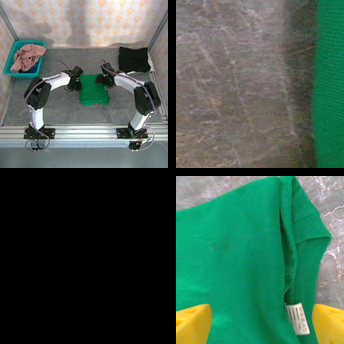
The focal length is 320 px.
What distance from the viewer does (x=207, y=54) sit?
8.3 centimetres

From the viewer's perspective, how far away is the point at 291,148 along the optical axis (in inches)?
3.65

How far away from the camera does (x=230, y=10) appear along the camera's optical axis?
3.20 inches

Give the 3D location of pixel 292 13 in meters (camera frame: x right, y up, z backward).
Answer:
(0.008, 0.018, -0.084)

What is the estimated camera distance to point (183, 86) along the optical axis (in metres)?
0.08

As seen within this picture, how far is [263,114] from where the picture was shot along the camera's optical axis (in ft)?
0.29

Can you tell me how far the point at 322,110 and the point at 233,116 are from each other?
0.94 inches

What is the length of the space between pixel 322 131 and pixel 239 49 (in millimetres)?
31

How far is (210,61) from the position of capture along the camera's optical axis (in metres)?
0.08

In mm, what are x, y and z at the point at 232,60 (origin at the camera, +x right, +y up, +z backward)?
(-7, 6, -84)

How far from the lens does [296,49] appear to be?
8.6 centimetres

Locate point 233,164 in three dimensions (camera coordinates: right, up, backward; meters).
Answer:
(-0.008, -0.023, -0.091)

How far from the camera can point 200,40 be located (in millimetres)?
82

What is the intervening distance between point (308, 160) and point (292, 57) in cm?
3.1

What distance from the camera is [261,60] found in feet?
0.28

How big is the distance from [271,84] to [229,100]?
0.039ft
